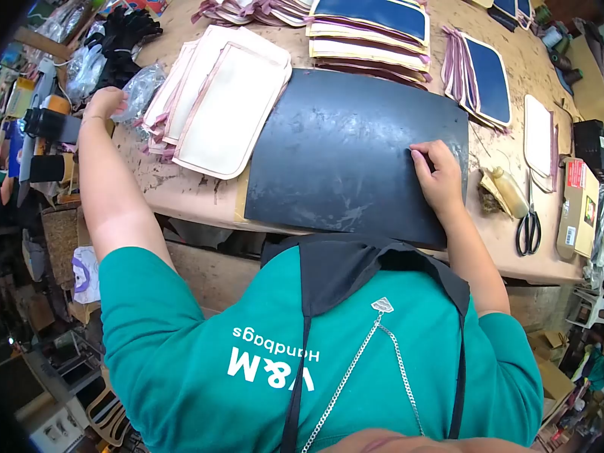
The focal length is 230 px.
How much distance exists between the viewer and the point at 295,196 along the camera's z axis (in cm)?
38.7

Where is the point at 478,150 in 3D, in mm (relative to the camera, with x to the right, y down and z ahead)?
(368, -161, 364)

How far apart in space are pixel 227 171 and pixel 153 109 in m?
0.222

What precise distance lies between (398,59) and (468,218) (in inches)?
12.25

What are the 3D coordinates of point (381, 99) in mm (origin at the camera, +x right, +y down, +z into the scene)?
(142, -230, 358)

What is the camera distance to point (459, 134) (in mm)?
346

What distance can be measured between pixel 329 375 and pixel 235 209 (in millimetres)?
331

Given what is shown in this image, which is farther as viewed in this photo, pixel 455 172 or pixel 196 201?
pixel 196 201

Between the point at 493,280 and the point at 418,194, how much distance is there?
0.204 m

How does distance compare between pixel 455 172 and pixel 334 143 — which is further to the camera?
pixel 334 143

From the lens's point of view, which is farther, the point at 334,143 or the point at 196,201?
the point at 196,201

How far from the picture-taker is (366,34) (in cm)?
30.2

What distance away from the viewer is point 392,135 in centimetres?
36.3

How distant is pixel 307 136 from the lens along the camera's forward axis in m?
0.378

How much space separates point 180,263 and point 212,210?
1.119ft

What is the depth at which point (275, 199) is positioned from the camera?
391 millimetres

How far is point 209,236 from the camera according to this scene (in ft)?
3.887

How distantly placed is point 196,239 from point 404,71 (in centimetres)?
123.1

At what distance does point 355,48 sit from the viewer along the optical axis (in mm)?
331

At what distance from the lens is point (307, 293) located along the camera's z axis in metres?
0.228

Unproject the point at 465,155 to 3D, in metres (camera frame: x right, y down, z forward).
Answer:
(0.309, -0.137, 0.348)
